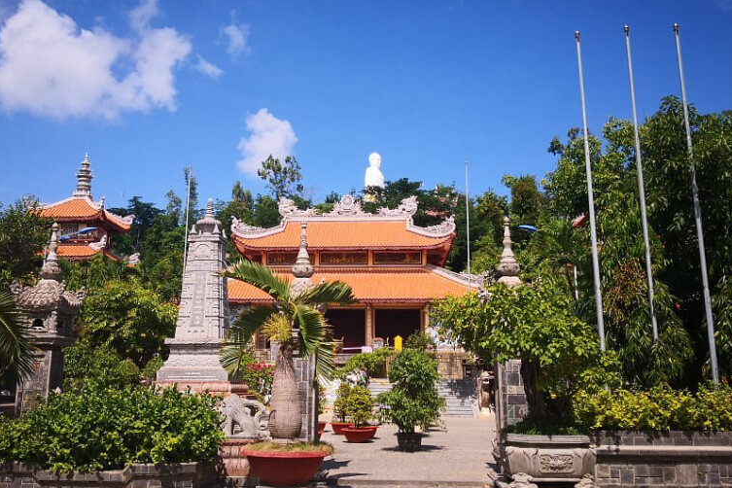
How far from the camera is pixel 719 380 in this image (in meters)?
12.1

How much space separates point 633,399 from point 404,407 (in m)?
5.62

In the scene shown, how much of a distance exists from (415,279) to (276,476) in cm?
2764

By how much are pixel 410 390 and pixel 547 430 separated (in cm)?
617

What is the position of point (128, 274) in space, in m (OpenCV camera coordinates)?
(-14.03, 1.81, 35.01)

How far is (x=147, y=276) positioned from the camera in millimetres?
35882

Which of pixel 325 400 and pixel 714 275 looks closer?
pixel 714 275

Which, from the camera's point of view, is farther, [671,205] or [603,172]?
[603,172]

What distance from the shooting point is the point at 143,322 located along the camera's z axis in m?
24.3

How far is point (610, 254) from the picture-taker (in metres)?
13.4

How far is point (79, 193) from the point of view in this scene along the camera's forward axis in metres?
47.4

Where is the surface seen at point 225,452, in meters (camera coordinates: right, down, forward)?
(-2.16, 3.19, 9.08)

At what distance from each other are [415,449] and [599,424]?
566 cm

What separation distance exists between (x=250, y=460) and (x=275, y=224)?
44718 mm

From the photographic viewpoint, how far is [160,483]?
290 inches

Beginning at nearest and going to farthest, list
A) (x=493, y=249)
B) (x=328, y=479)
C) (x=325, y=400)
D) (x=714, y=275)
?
(x=328, y=479), (x=714, y=275), (x=325, y=400), (x=493, y=249)

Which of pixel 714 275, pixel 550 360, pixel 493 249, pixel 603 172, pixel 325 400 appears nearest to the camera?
pixel 550 360

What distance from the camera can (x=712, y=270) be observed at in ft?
40.4

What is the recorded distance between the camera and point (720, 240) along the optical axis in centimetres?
1225

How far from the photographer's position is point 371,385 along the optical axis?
25.1 m

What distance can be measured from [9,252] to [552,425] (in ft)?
68.3

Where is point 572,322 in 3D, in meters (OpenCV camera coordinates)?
(2.81, 1.07, 8.31)

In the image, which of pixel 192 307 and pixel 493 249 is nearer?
pixel 192 307
